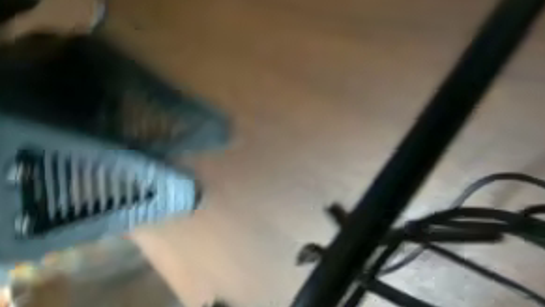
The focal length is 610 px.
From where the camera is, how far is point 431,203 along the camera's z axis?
1.195 feet

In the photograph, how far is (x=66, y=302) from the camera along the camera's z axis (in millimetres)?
2406

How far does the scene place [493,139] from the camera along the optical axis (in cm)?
31.8

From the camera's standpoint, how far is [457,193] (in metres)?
0.34

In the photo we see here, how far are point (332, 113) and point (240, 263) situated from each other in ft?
0.73

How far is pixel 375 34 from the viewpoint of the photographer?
38.0 cm

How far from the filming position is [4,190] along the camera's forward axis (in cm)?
20.8

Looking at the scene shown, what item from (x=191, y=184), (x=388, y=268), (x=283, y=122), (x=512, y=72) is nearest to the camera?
(x=191, y=184)

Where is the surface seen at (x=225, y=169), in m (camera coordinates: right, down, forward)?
(-0.046, 0.015, 0.590)

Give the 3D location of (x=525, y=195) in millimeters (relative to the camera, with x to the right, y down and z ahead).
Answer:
(125, 21, 307)

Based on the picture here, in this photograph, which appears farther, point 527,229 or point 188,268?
point 188,268

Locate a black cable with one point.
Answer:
(480, 234)

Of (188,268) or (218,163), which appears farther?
(188,268)

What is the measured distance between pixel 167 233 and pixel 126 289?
1850 mm

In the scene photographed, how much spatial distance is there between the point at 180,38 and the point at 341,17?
0.27 meters

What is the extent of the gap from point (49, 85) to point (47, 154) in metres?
0.05

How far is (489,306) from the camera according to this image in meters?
0.34

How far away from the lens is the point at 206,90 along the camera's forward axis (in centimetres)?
60.0
